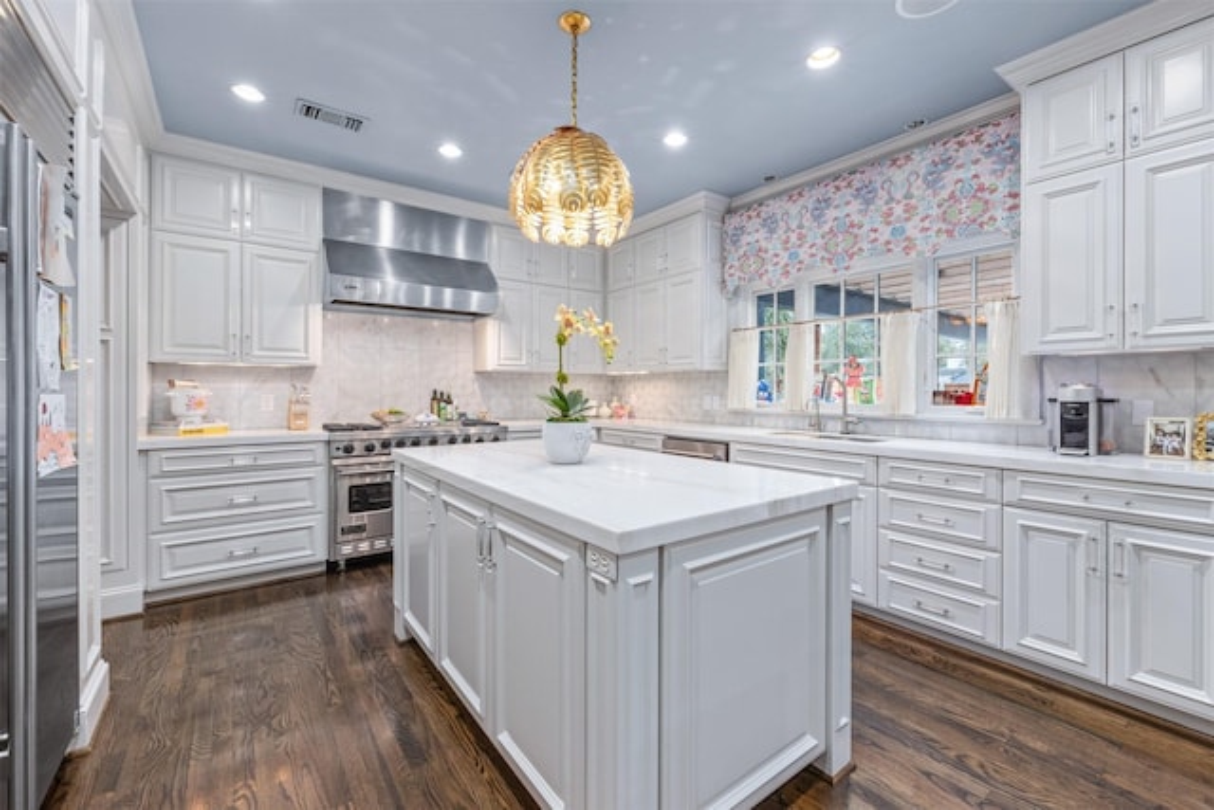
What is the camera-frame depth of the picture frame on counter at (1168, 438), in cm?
229.3
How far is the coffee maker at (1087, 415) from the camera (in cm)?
242.6
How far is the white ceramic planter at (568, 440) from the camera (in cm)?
216.6
